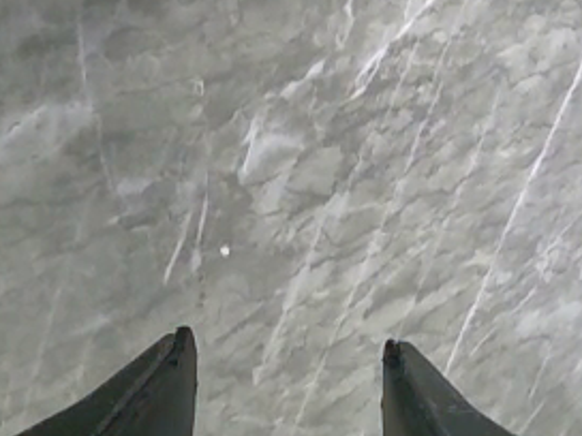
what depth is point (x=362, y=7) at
Around 273 mm.
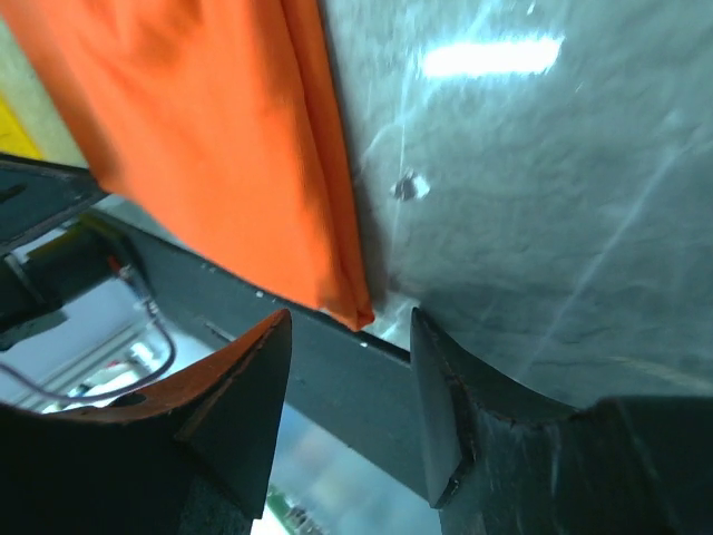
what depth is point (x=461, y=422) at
Around 70 mm.
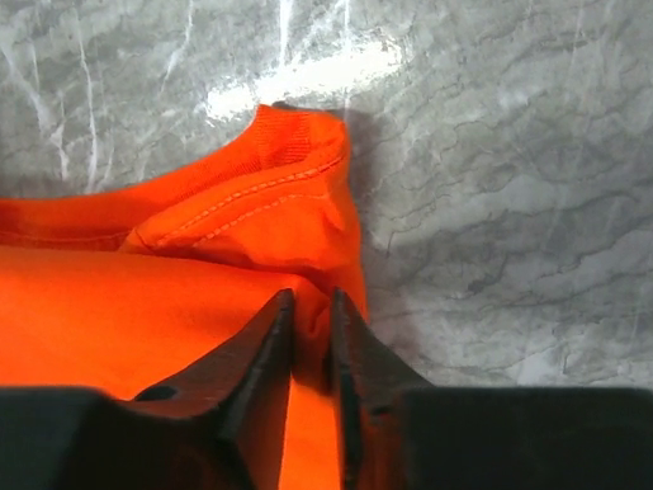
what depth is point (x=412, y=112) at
Around 142 mm.
